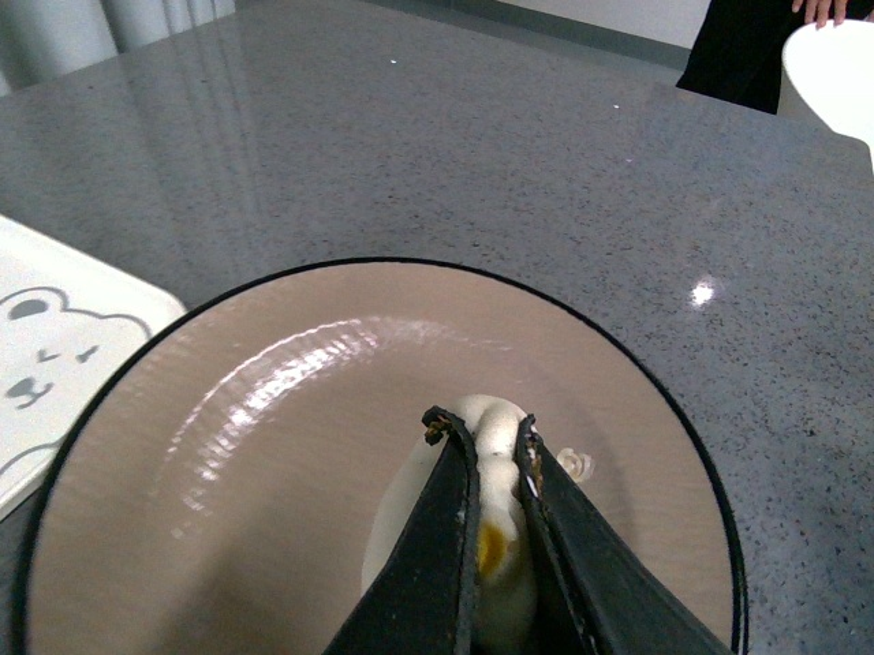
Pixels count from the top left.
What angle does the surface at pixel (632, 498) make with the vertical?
59 deg
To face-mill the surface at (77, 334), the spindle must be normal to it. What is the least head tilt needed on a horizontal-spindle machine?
89 deg
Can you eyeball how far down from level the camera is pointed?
46 deg
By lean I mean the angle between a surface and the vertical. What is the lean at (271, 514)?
85 deg
